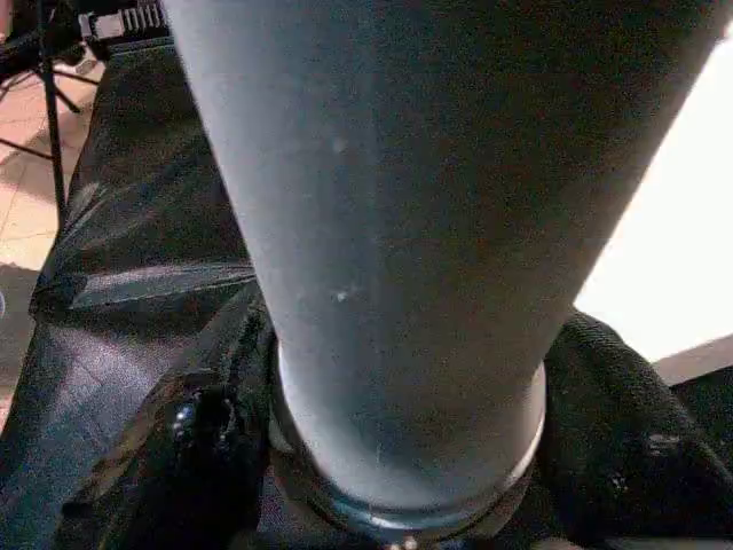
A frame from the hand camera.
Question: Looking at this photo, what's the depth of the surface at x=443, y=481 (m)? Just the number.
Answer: 0.079

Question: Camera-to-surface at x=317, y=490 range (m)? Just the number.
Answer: 0.085

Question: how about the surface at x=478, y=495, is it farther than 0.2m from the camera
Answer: no

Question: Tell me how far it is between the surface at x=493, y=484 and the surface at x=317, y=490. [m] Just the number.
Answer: 0.032

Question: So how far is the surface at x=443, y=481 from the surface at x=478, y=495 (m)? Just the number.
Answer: 0.007

